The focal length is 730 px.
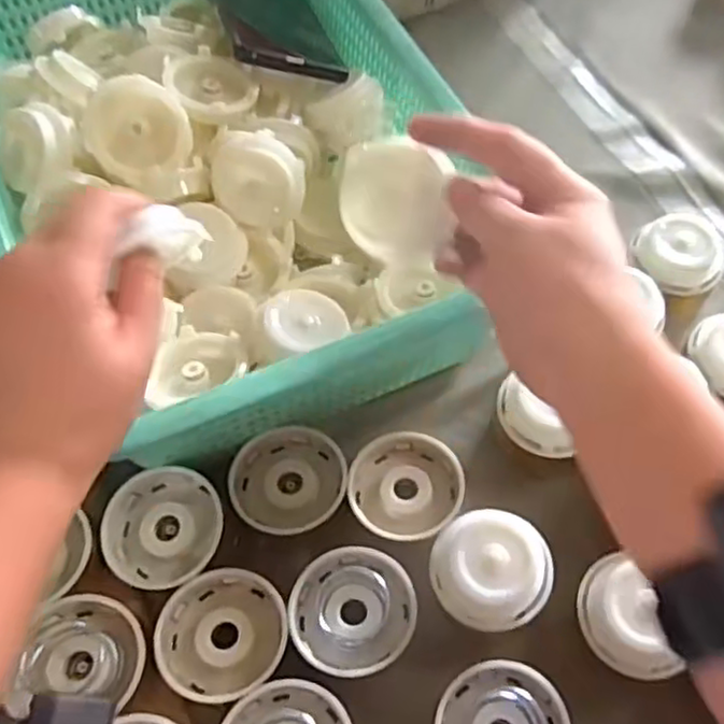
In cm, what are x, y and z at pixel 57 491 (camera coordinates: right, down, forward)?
(-12.0, 5.3, 29.9)

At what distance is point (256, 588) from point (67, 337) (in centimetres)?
18.1

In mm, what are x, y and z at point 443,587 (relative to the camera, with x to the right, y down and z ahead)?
(44, 120, 373)

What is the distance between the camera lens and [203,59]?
1.598ft

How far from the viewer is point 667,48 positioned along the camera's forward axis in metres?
0.658

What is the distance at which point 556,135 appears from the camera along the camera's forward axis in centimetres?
60.7

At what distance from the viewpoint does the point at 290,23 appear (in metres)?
0.620

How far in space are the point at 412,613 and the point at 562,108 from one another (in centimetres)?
44.6

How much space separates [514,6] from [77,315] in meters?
0.561

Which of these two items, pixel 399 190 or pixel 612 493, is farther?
pixel 399 190

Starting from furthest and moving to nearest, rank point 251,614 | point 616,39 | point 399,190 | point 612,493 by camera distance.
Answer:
point 616,39 > point 251,614 > point 399,190 > point 612,493

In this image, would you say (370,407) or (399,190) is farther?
(370,407)

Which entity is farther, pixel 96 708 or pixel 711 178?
pixel 711 178

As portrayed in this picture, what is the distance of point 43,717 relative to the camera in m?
0.272

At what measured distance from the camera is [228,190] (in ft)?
1.508

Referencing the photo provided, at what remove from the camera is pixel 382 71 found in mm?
521

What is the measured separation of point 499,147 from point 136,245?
164 mm

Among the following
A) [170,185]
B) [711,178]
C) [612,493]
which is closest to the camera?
[612,493]

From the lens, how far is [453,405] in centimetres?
47.1

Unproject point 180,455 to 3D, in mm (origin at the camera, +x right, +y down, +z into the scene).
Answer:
(-99, 54, 412)

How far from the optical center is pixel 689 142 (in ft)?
1.958

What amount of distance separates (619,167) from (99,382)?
0.456m

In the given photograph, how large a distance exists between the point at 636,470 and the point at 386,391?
0.223 metres
